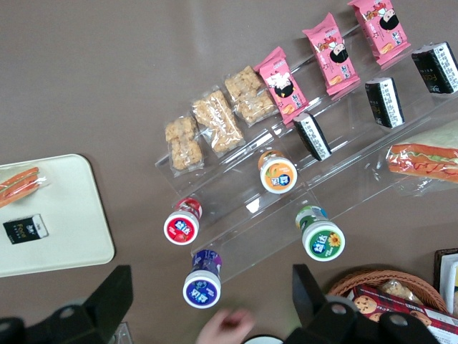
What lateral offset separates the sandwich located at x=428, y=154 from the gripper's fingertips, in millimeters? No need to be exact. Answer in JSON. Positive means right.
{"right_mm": 270}

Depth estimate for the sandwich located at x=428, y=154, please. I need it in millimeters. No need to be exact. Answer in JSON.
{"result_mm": 363}

